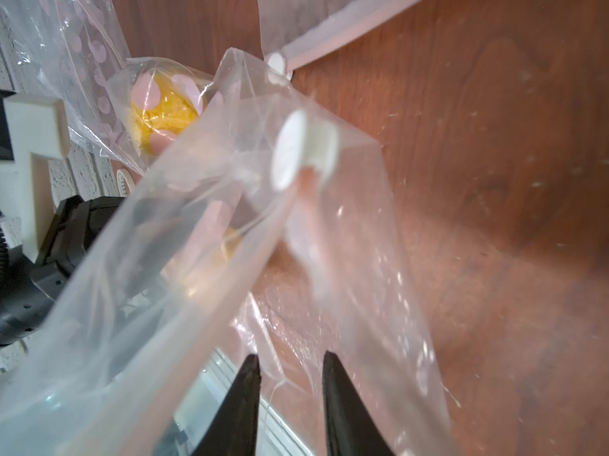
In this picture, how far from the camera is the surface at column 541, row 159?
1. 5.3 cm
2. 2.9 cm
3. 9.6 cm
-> 3
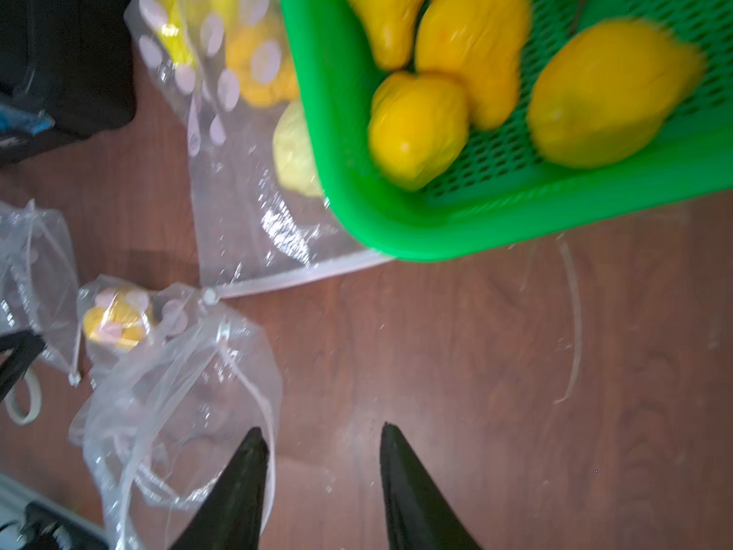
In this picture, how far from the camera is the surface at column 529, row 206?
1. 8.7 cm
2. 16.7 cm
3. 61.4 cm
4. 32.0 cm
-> 2
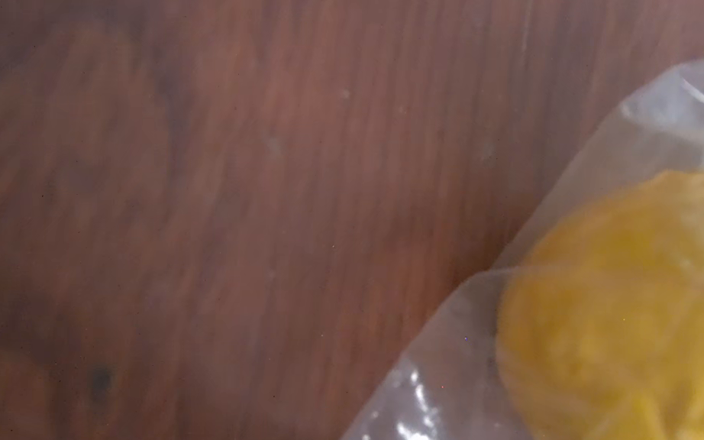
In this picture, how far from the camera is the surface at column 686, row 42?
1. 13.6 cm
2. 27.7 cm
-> 1
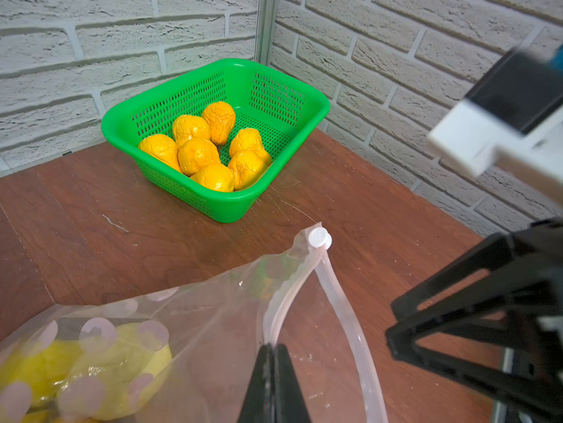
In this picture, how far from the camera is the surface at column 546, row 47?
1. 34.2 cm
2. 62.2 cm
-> 1
